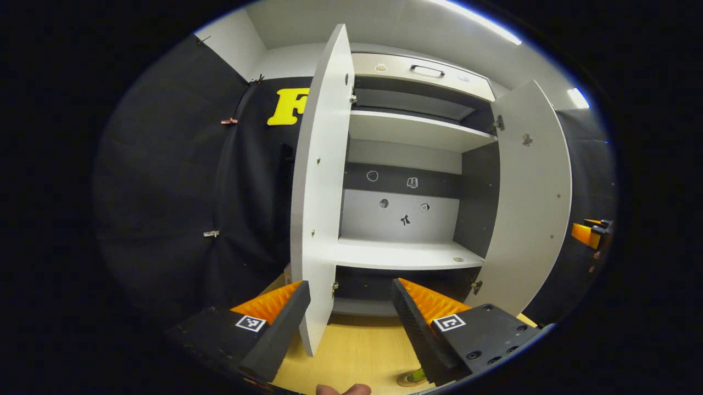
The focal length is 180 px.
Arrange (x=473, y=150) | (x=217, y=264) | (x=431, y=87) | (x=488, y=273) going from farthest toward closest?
(x=217, y=264)
(x=473, y=150)
(x=431, y=87)
(x=488, y=273)

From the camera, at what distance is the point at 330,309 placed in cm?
41.4

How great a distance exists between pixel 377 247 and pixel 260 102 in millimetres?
1110

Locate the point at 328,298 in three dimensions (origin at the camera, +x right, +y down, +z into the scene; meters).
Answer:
(-0.056, 0.274, 0.362)

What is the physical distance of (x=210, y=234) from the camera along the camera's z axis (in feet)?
2.293

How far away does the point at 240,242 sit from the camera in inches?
32.85

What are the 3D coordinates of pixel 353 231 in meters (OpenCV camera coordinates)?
(0.009, 0.151, 0.726)

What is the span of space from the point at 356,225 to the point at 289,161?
52.1 centimetres

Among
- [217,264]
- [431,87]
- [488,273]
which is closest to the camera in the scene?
[488,273]

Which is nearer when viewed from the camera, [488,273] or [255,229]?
[488,273]

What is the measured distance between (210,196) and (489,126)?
1289 millimetres

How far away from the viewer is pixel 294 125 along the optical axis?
0.859 meters

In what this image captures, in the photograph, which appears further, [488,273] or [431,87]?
[431,87]

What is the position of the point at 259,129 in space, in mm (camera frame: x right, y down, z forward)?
(-524, -453, 830)

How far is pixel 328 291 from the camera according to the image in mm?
356

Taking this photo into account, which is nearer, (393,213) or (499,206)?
(499,206)

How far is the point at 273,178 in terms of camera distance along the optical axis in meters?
0.862

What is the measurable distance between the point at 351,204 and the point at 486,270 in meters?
0.582

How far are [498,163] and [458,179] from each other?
27.5 cm

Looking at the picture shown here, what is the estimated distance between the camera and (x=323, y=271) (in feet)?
0.984

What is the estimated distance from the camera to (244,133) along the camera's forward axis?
2.661 ft

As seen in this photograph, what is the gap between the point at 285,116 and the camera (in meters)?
0.850

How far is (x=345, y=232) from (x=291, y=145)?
1.932 ft
